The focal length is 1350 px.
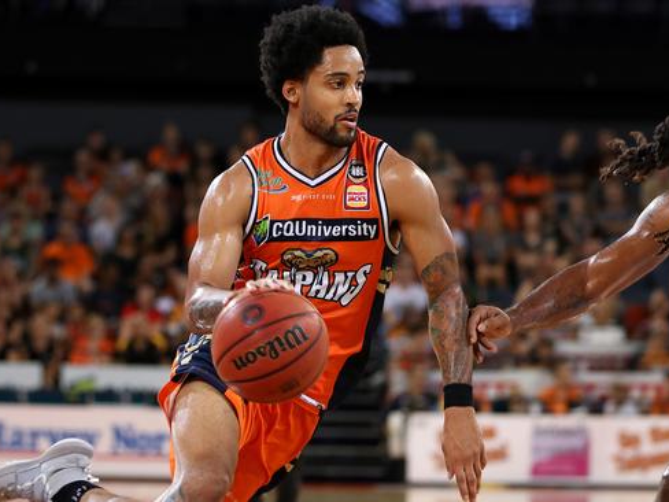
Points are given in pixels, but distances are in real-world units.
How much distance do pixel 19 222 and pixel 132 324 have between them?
2.92 meters

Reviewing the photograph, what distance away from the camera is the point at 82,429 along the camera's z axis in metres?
13.6

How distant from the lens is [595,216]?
16.1 m

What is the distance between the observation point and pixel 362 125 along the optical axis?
768 inches

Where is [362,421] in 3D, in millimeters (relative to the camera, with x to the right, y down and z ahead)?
(300, 1822, 14427)

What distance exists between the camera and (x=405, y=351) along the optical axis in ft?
46.0

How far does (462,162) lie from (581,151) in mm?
1718

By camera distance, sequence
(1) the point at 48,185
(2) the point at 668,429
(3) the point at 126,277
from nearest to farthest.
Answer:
(2) the point at 668,429, (3) the point at 126,277, (1) the point at 48,185

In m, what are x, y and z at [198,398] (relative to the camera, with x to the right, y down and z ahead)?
(-0.53, 0.57, 5.26)

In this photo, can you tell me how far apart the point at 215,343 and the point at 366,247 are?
0.89m

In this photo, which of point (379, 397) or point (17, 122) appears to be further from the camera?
point (17, 122)

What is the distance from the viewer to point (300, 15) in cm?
566

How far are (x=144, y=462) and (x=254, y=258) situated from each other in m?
8.46

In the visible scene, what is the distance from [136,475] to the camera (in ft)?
44.7

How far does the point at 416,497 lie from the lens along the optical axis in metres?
12.1

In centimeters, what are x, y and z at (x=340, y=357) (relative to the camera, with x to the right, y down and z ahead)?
(3, 44, 563)

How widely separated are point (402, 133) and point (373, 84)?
1.25 metres

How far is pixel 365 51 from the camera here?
5.74m

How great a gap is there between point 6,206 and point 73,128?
10.3ft

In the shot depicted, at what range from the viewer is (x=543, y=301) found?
19.4 ft

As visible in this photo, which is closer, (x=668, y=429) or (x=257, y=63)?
(x=668, y=429)

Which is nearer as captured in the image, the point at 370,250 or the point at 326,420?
the point at 370,250

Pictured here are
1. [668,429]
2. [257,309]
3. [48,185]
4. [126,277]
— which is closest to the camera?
[257,309]
